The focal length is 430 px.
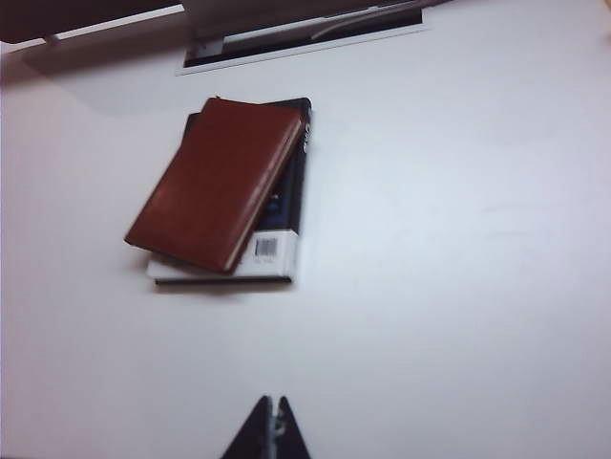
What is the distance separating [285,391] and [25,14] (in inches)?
31.49

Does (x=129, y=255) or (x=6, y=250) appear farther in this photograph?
(x=6, y=250)

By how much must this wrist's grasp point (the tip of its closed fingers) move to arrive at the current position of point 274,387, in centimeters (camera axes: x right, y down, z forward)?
(-2.7, 11.9, 33.0)

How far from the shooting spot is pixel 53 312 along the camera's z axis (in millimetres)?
544

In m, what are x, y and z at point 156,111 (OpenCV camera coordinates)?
(-0.236, -0.178, 0.664)

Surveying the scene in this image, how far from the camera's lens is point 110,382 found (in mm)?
477

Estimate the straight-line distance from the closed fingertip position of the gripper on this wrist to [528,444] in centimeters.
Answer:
34.1

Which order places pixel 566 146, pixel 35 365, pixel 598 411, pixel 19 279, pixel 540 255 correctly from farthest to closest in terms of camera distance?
pixel 19 279 > pixel 35 365 > pixel 566 146 > pixel 540 255 > pixel 598 411

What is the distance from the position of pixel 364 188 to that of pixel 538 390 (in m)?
0.26

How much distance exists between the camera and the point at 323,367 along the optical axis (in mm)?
422

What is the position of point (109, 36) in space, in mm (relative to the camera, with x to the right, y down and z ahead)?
(-367, -348, 793)

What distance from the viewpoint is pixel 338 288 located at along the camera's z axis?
454mm

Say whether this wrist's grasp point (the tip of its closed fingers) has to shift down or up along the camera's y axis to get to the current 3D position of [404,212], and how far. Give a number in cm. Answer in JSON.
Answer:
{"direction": "up", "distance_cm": 5.4}

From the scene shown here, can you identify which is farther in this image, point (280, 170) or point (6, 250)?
point (6, 250)

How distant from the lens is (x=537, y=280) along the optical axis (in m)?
0.40

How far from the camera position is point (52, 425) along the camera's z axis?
0.47 m

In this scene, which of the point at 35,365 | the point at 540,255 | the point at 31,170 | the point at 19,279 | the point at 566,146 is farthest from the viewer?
the point at 31,170

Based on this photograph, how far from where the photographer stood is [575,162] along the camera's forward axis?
446mm

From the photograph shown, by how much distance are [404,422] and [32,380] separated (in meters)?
0.42

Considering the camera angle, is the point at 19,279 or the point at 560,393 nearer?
the point at 560,393

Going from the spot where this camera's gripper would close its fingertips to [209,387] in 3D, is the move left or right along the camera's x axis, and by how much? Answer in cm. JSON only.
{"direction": "left", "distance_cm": 9.4}

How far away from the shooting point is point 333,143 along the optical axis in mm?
542

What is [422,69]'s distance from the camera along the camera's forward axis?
556 mm

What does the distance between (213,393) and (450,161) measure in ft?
1.16

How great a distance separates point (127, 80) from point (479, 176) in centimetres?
57.5

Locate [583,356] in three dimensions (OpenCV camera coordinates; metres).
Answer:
(0.229, 0.108, 0.366)

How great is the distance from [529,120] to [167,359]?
47.4 centimetres
